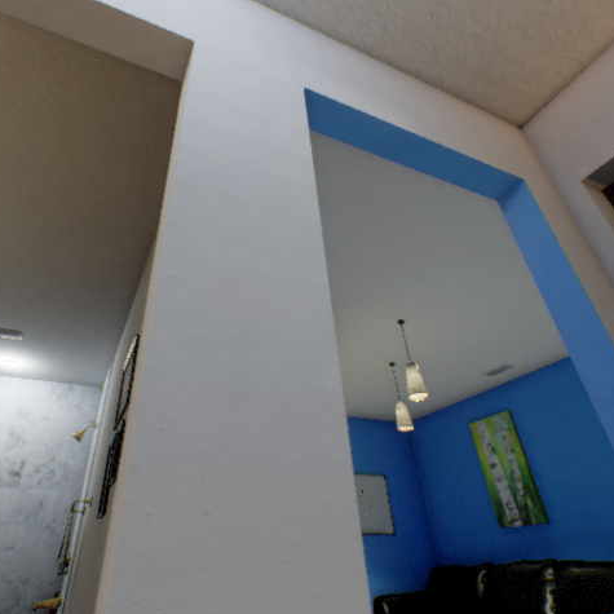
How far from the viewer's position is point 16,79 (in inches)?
55.1

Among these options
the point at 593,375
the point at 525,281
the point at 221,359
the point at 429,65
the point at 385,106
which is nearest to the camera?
the point at 221,359

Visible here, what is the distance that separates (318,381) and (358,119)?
92 centimetres

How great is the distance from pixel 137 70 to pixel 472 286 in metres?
2.42

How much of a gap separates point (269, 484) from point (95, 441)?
135 inches

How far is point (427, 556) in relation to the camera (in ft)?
16.5

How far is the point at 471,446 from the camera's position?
4896 mm

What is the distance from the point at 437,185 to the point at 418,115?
0.72 meters

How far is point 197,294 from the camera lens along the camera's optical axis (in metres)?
0.65

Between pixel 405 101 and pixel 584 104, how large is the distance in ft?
2.37

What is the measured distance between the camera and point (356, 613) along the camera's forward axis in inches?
21.5

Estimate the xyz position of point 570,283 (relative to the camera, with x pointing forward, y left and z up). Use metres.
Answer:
(1.34, -0.80, 0.08)

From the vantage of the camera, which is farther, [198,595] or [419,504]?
[419,504]

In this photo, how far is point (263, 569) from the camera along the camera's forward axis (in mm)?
515

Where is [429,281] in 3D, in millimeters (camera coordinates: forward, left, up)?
(2835, -803, 182)

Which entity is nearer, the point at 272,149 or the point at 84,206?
the point at 272,149

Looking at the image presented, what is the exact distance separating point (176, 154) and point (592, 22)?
1.58 meters

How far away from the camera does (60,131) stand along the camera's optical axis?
1.60m

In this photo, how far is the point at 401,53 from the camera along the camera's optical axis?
1487mm

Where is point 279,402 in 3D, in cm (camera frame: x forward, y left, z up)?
(63, 4, -14)

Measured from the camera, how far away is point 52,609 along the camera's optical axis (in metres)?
3.12

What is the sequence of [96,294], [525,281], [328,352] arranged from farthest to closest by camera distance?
[525,281] → [96,294] → [328,352]
